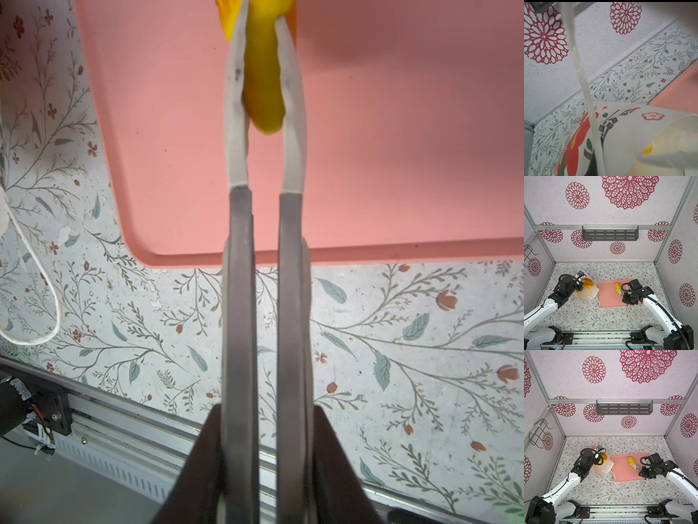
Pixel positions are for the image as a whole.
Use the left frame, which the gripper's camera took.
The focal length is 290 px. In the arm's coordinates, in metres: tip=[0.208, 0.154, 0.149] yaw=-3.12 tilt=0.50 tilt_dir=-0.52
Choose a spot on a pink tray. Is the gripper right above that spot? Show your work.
Pink tray: at (488, 136)
Going straight down, the gripper lands at: (343, 288)
Error right in the picture ~ 0.075 m
Error up in the picture ~ 0.095 m
Picture right, in the arm's axes = (cos(yaw), sin(yaw)) = (cos(-3.12), sin(-3.12)) = (-1.000, -0.022)
Picture up, in the arm's axes = (-sin(yaw), cos(yaw)) = (0.022, -1.000)
Move = error right * picture right + error up * picture up = 0.075 * (-1.000, -0.022) + 0.095 * (0.022, -1.000) = (-0.073, -0.097) m
New position = tip + move = (0.208, 0.154) + (-0.073, -0.097) = (0.135, 0.057) m
Distance to move = sqrt((-0.073)**2 + (-0.097)**2) = 0.121 m
Lined up (within 0.02 m)? 0.121 >= 0.02, so no
